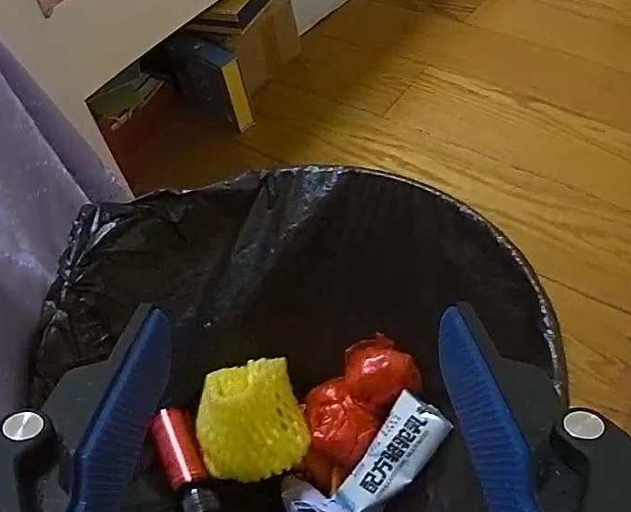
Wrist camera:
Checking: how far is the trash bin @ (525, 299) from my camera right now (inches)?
10.5 in.
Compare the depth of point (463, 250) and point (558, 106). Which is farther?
Point (558, 106).
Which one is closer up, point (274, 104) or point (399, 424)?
Point (399, 424).
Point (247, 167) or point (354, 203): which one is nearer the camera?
Point (354, 203).
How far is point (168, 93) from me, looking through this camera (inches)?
43.5 in.
